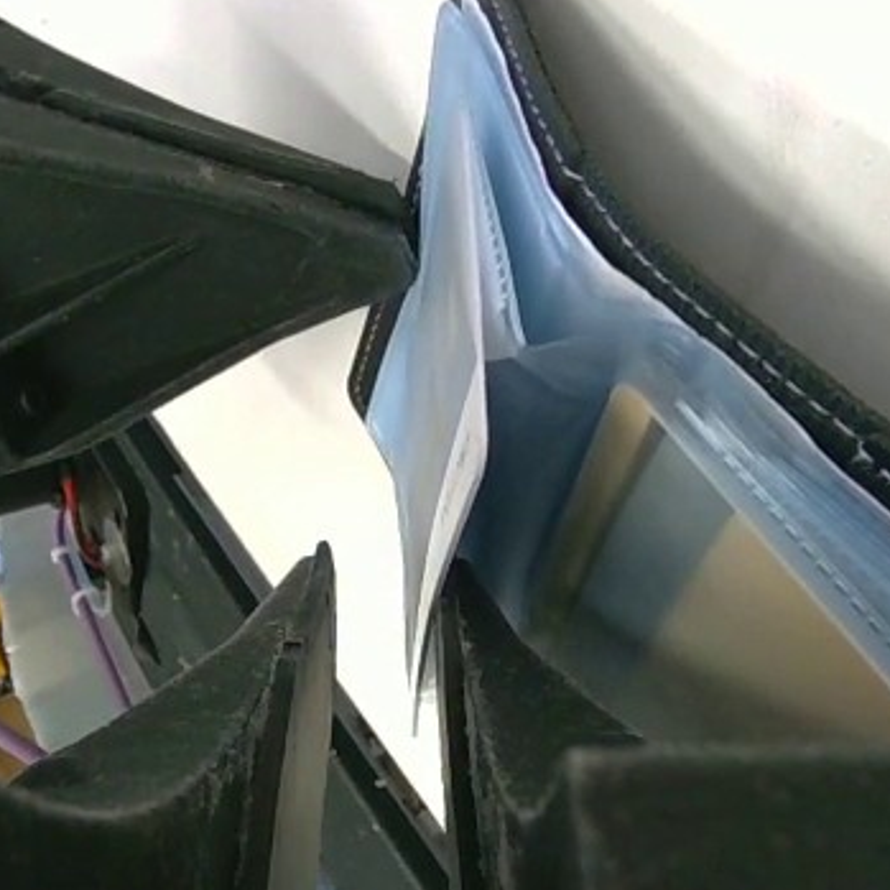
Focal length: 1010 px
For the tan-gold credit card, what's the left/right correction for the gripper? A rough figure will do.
0.04 m to the right, roughly.

